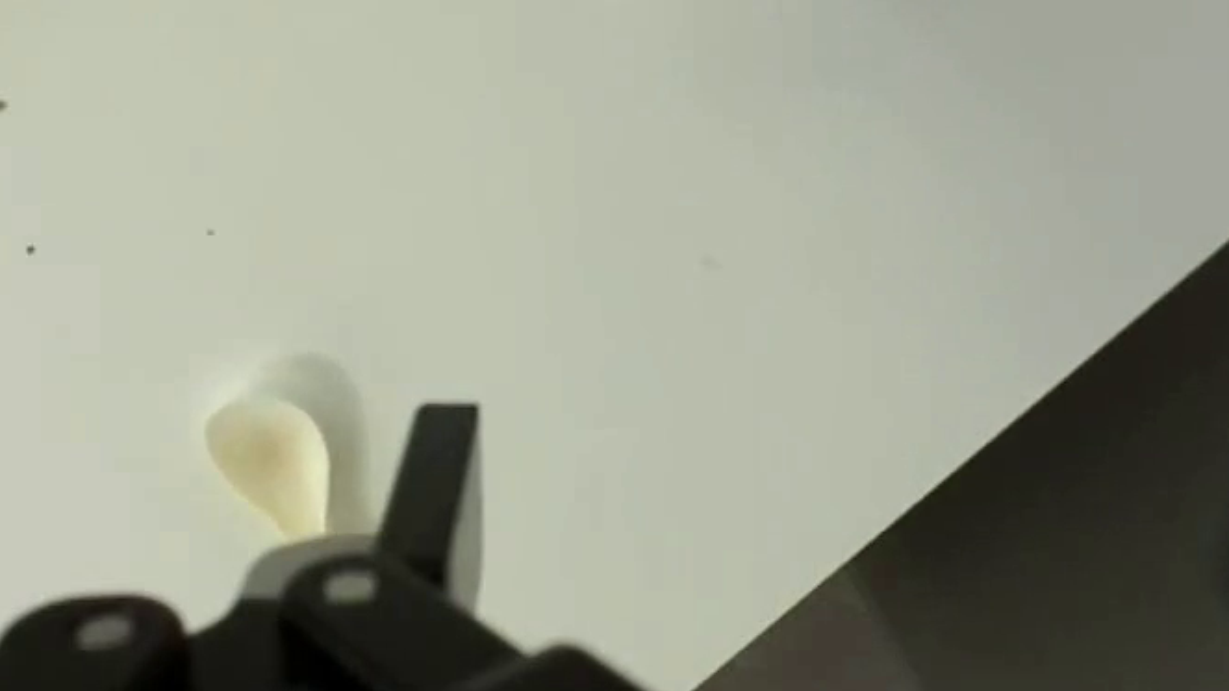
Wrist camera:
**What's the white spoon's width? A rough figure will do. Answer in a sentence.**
It measures about 5 cm.

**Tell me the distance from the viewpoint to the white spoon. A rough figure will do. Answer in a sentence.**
I'd estimate 42 cm.

